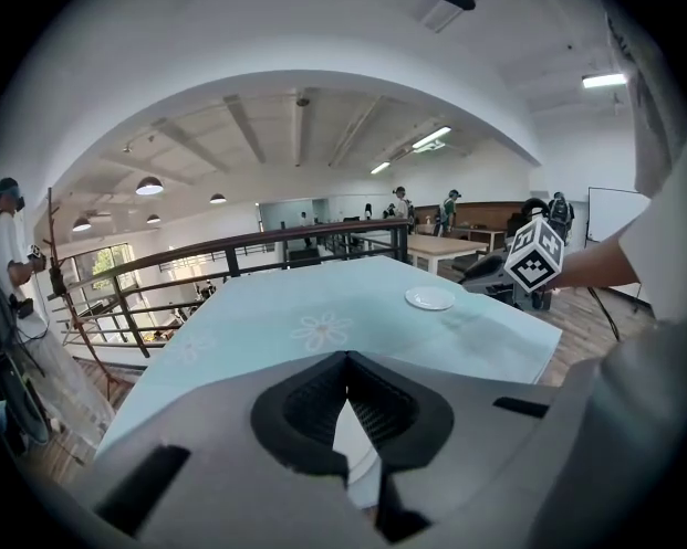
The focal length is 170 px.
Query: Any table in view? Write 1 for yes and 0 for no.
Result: 1
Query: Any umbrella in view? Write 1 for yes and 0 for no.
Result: 0
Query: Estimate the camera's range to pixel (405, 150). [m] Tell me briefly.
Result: About 3.74 metres from the camera.
